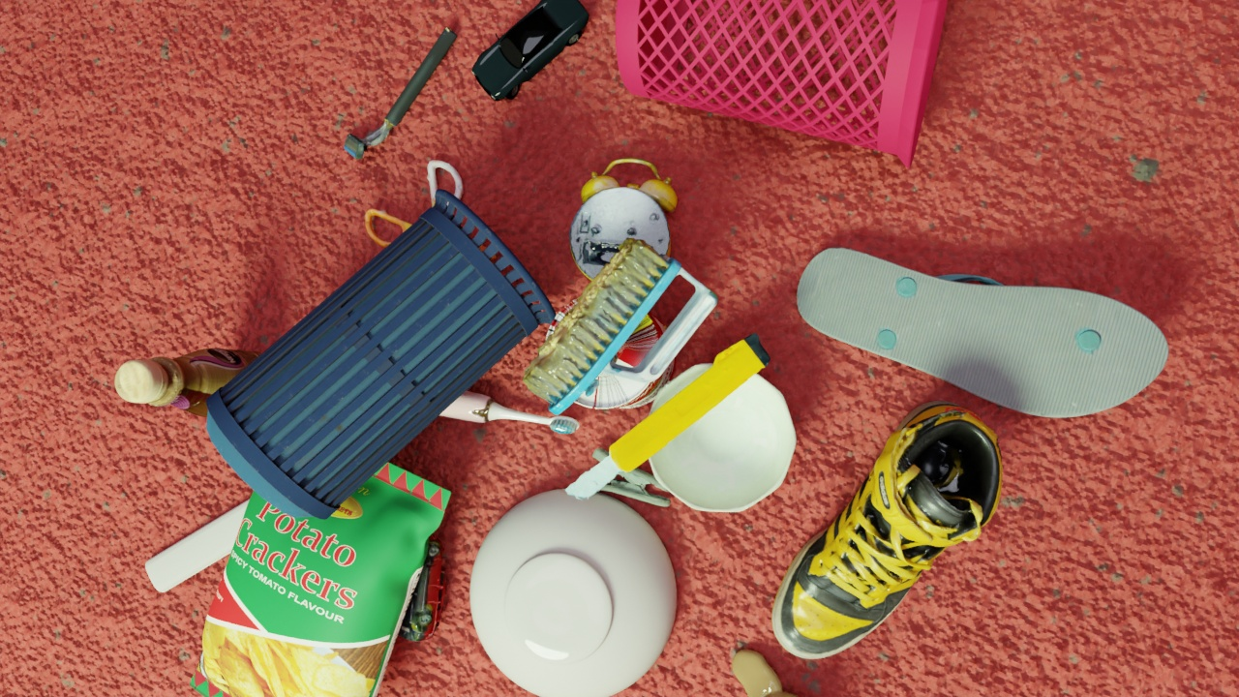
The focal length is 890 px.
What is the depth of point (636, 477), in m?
0.733
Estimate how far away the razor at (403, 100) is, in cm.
79.7
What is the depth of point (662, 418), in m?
0.672
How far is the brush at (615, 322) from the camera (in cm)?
61.8
